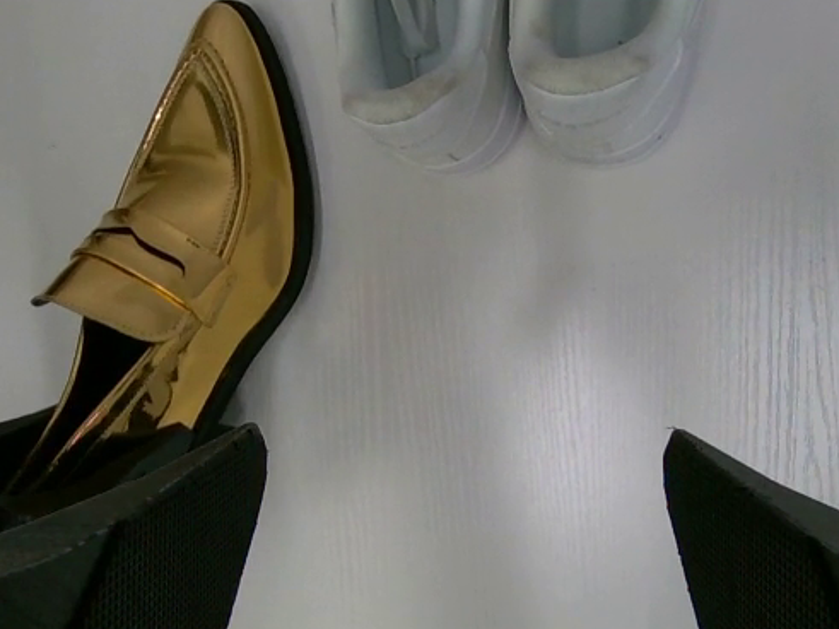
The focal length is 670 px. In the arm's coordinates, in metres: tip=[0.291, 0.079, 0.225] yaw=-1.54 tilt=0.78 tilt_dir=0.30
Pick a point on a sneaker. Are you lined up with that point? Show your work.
Sneaker: at (602, 16)
Going straight down, the gripper lands at: (568, 342)
Gap right in the picture ~ 0.015 m
Gap up in the picture ~ 0.151 m
Picture right, in the arm's axes = (cos(yaw), sin(yaw)) = (cos(-1.54), sin(-1.54)) = (0.031, -1.000)
Picture up, in the arm's axes = (-sin(yaw), cos(yaw)) = (1.000, 0.031)
Move = gap right * picture right + gap up * picture up = 0.015 * (0.031, -1.000) + 0.151 * (1.000, 0.031) = (0.151, -0.010) m
New position = tip + move = (0.291, 0.079) + (0.151, -0.010) = (0.442, 0.069) m
Distance to move = sqrt(0.151**2 + (-0.010)**2) = 0.151 m
Lined up (within 0.02 m)? 0.151 >= 0.02, so no
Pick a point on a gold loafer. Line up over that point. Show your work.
Gold loafer: at (188, 272)
Going straight down, the gripper lands at: (568, 342)
Gap right in the picture ~ -0.177 m
Gap up in the picture ~ 0.034 m
Picture right, in the arm's axes = (cos(yaw), sin(yaw)) = (cos(-1.54), sin(-1.54)) = (0.031, -1.000)
Picture up, in the arm's axes = (-sin(yaw), cos(yaw)) = (1.000, 0.031)
Move = gap right * picture right + gap up * picture up = -0.177 * (0.031, -1.000) + 0.034 * (1.000, 0.031) = (0.029, 0.178) m
New position = tip + move = (0.291, 0.079) + (0.029, 0.178) = (0.320, 0.257) m
Distance to move = sqrt(0.029**2 + 0.178**2) = 0.180 m
Lined up to begin with (within 0.02 m)? 0.180 >= 0.02, so no
